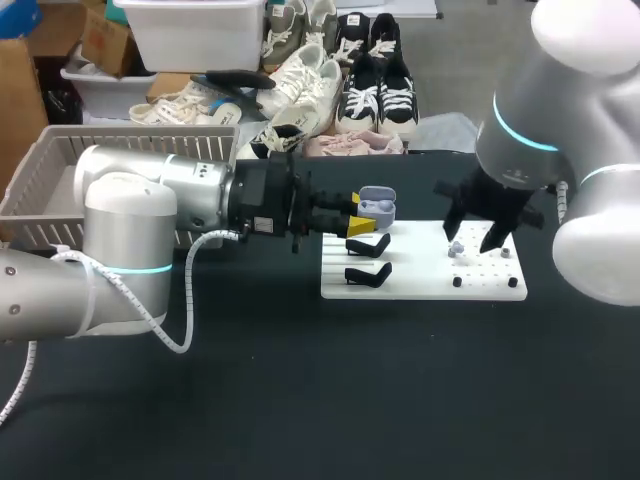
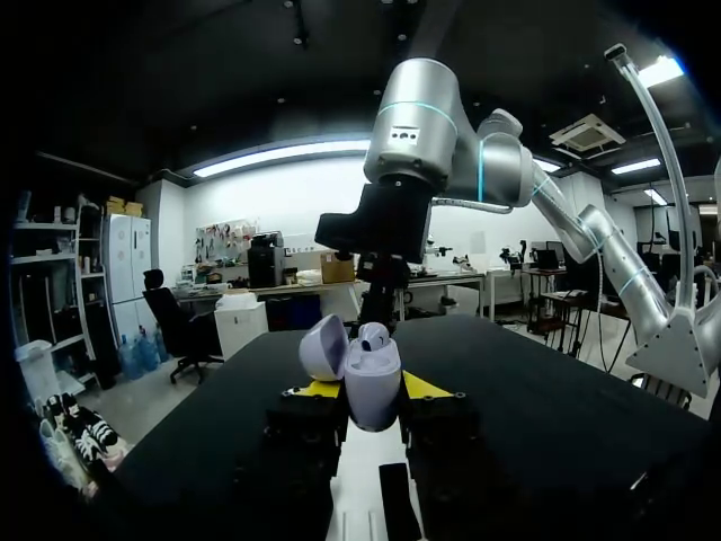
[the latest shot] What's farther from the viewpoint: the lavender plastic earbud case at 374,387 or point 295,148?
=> Point 295,148
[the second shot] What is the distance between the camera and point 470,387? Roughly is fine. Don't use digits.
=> One foot
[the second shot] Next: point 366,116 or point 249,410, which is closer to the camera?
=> Point 249,410
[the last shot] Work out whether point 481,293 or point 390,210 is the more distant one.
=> Point 481,293
